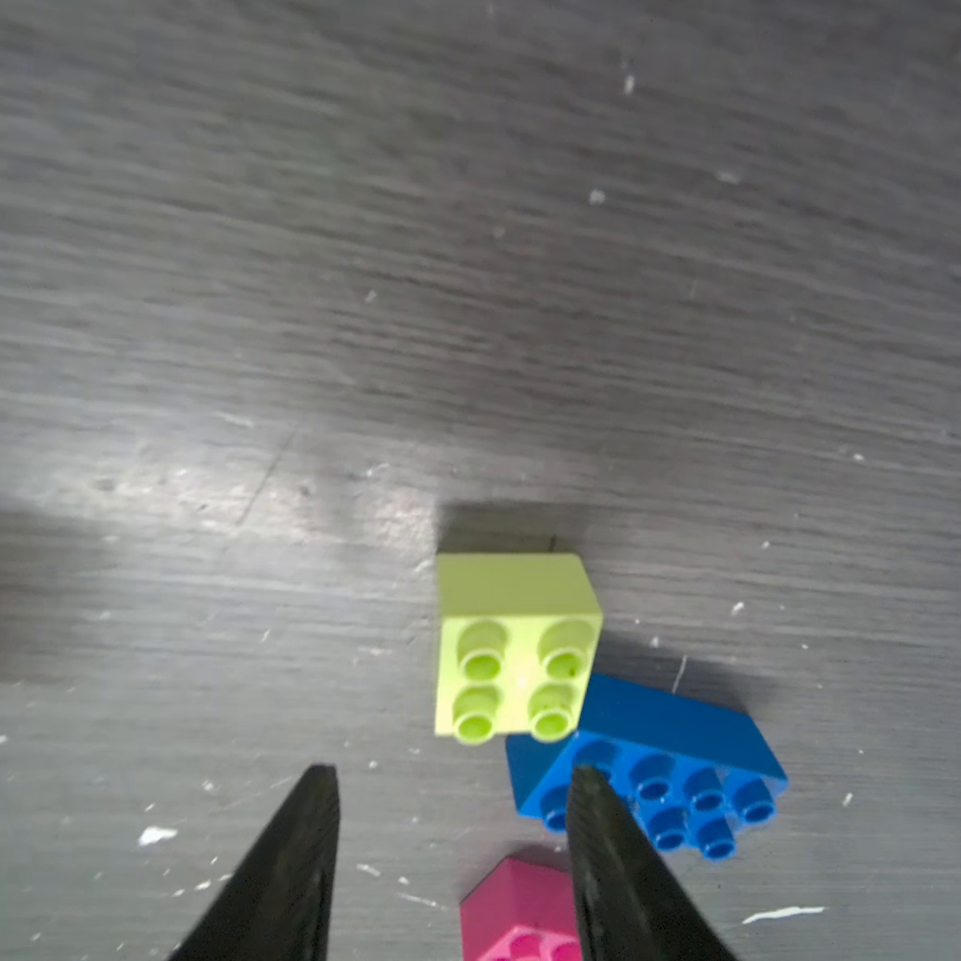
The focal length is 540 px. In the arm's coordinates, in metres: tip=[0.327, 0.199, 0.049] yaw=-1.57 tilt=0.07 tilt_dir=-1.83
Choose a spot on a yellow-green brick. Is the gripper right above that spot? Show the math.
Yellow-green brick: pixel (518, 602)
Where the gripper would land: (464, 714)
Gap right in the image ≈ 0.011 m
Gap up in the image ≈ 0.020 m
Image right, in the arm's axes = (cos(yaw), sin(yaw)) = (cos(-1.57), sin(-1.57)) = (0.001, -1.000)
Image up, in the arm's axes = (-sin(yaw), cos(yaw)) = (1.000, 0.001)
Move = gap right × image right + gap up × image up = 0.011 × (0.001, -1.000) + 0.020 × (1.000, 0.001) = (0.020, -0.011) m
Goal = tip + move = (0.327, 0.199) + (0.020, -0.011) = (0.347, 0.188) m
Distance to move = √(0.020² + (-0.011)²) = 0.023 m
Lined up (within 0.02 m)? 0.023 ≥ 0.02, so no
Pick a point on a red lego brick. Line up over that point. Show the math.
Red lego brick: pixel (518, 909)
Where the gripper would land: (464, 714)
Gap right in the image ≈ 0.019 m
Gap up in the image ≈ -0.097 m
Image right, in the arm's axes = (cos(yaw), sin(yaw)) = (cos(-1.57), sin(-1.57)) = (0.001, -1.000)
Image up, in the arm's axes = (-sin(yaw), cos(yaw)) = (1.000, 0.001)
Move = gap right × image right + gap up × image up = 0.019 × (0.001, -1.000) + (-0.097) × (1.000, 0.001) = (-0.097, -0.019) m
Goal = tip + move = (0.327, 0.199) + (-0.097, -0.019) = (0.230, 0.180) m
Distance to move = √((-0.097)² + (-0.019)²) = 0.099 m
Lined up before moving (within 0.02 m)? 0.099 ≥ 0.02, so no
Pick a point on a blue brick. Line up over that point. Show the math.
Blue brick: pixel (689, 762)
Where the gripper would land: (464, 714)
Gap right in the image ≈ 0.055 m
Gap up in the image ≈ -0.027 m
Image right, in the arm's axes = (cos(yaw), sin(yaw)) = (cos(-1.57), sin(-1.57)) = (0.001, -1.000)
Image up, in the arm's axes = (-sin(yaw), cos(yaw)) = (1.000, 0.001)
Move = gap right × image right + gap up × image up = 0.055 × (0.001, -1.000) + (-0.027) × (1.000, 0.001) = (-0.027, -0.055) m
Goal = tip + move = (0.327, 0.199) + (-0.027, -0.055) = (0.300, 0.144) m
Distance to move = √((-0.027)² + (-0.055)²) = 0.061 m
Lined up before moving (within 0.02 m)? 0.061 ≥ 0.02, so no
